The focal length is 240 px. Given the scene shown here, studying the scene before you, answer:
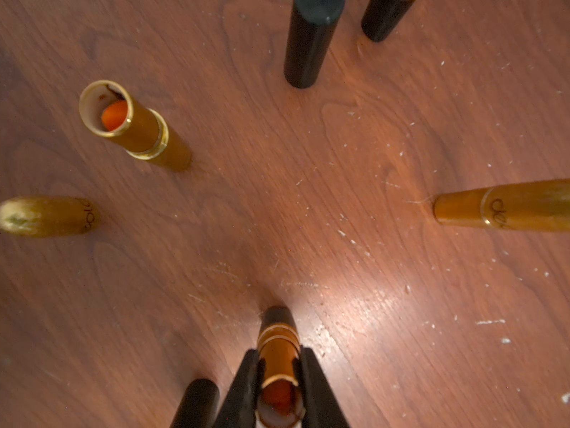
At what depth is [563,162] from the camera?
15.5 centimetres

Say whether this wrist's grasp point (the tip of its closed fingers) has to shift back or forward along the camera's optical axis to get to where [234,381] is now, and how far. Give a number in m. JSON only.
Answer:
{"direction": "back", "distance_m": 0.022}

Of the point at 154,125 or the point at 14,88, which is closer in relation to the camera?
the point at 154,125

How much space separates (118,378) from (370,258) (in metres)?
0.160

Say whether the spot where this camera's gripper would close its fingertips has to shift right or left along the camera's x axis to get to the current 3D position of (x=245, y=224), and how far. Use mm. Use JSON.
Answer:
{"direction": "left", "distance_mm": 21}

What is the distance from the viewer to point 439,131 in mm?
148

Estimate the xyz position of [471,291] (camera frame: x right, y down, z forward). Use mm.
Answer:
(116, 46, 150)

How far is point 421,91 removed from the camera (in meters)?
0.147

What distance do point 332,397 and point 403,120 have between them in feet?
0.460

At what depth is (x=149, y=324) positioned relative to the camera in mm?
134

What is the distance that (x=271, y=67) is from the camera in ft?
0.456

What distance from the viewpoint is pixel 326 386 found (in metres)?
0.070

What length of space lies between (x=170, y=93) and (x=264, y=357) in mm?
134

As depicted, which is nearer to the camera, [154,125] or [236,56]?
[154,125]

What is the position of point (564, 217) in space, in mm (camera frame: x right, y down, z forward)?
(100, 1, 88)

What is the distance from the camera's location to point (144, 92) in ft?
0.439

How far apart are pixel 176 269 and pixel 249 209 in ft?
0.171

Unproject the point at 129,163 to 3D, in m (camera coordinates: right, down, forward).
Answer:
(-0.087, -0.026, 0.133)

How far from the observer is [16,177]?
12.9 centimetres

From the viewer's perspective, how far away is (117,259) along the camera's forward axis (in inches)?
5.22

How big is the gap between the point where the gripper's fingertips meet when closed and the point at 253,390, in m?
0.026

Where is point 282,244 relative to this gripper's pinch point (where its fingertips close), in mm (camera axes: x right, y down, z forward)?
(0, -36, 46)

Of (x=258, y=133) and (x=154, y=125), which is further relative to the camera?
(x=258, y=133)

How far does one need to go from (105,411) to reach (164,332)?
0.054 m

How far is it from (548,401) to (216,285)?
0.224 m
